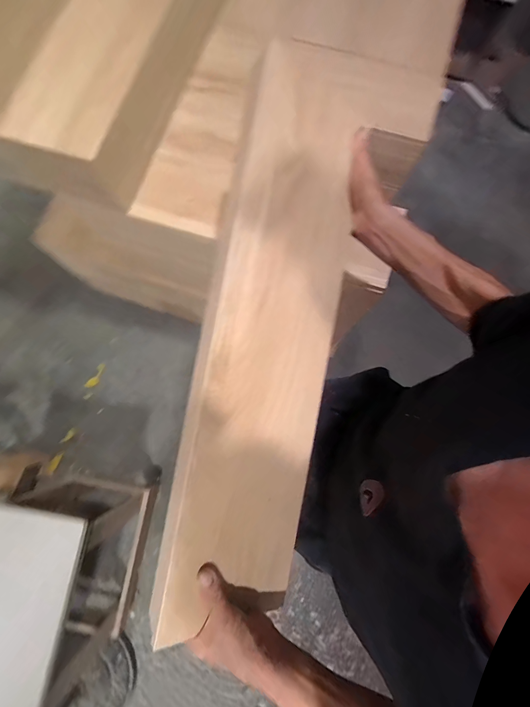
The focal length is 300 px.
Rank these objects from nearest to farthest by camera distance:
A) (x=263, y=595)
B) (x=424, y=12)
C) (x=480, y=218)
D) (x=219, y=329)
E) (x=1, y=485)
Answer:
(x=219, y=329) → (x=263, y=595) → (x=424, y=12) → (x=1, y=485) → (x=480, y=218)

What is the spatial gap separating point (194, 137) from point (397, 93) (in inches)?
18.12

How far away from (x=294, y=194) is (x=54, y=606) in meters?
1.242

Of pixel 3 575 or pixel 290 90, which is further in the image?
pixel 3 575

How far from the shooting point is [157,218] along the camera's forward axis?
61.3 cm

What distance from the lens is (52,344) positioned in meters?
1.490

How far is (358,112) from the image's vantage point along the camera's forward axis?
715 millimetres

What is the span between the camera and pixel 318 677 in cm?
34.3

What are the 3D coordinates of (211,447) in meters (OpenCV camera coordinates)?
(-0.061, 0.109, 0.352)

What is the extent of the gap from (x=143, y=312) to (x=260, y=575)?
1.404 meters

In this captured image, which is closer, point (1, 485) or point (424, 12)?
point (424, 12)

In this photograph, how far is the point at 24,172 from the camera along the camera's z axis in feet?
1.876

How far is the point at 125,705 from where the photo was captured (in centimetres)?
118.0

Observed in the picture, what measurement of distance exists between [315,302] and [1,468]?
152.1cm

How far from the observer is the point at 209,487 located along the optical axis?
35.8 centimetres

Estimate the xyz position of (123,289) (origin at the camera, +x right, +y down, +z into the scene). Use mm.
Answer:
(-552, -248, 1185)

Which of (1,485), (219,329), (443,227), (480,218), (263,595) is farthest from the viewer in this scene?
(443,227)

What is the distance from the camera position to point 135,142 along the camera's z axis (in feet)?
2.018

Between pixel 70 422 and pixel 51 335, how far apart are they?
1.453 ft

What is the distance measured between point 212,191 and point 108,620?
167.0cm

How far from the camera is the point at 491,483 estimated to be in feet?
0.614

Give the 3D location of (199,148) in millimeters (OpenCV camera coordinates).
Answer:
(-142, -444, 661)
